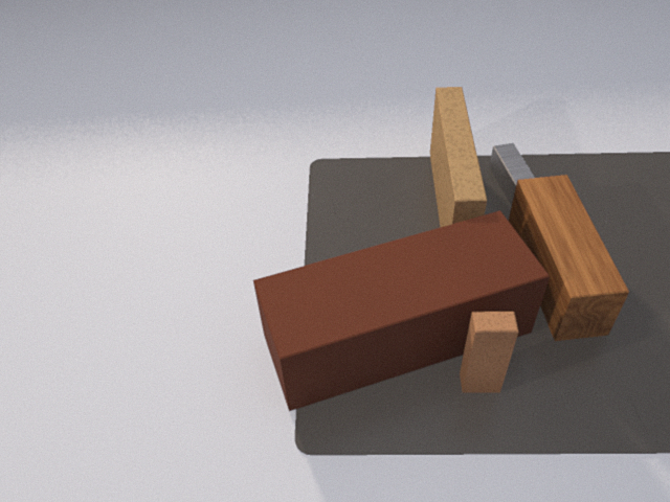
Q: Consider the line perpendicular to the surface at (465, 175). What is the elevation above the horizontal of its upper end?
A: 90°.
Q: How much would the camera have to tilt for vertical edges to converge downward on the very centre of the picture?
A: 42°.
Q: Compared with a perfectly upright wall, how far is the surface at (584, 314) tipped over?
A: 0°.
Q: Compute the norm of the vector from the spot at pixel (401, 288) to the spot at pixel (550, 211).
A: 131 millimetres.
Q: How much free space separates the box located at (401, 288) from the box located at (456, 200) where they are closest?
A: 5 millimetres.
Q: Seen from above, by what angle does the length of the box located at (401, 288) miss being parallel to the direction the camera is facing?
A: 73°.
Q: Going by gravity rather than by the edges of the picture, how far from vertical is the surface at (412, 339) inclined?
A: 0°.
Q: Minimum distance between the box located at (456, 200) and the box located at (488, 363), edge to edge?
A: 90 millimetres.
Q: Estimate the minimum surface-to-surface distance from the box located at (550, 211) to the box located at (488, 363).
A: 48 millimetres.
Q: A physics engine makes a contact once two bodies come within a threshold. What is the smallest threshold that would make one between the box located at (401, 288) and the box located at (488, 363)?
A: 12 millimetres.
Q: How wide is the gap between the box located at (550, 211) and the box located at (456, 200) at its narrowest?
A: 31 millimetres.
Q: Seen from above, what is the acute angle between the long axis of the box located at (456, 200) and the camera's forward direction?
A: 3°.
